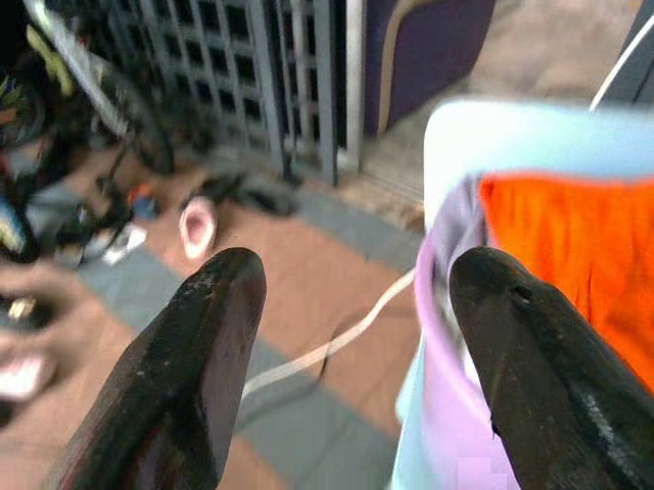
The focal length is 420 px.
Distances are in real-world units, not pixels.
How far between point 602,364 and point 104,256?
1.313 metres

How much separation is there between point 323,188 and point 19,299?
87.3 cm

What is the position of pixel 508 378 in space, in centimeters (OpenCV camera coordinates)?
(3.4, 2.5, 7.7)

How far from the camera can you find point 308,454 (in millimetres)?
809

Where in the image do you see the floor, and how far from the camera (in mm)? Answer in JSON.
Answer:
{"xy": [296, 291], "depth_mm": 1056}

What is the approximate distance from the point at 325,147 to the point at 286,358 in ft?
2.061

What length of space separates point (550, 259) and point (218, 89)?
1.315 m

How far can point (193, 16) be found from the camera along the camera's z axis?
1.256m

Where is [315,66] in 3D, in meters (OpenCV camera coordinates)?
(-0.039, -0.488, 1.119)

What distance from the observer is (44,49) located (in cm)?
148.5

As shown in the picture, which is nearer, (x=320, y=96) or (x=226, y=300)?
(x=226, y=300)

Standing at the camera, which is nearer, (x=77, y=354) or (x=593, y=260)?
(x=593, y=260)

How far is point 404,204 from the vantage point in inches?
49.14

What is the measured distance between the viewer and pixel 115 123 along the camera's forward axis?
1.332 metres

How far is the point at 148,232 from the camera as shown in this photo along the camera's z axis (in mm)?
1240

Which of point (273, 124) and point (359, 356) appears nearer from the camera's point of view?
point (359, 356)

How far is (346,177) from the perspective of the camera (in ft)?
4.467

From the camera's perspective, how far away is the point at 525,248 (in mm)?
308
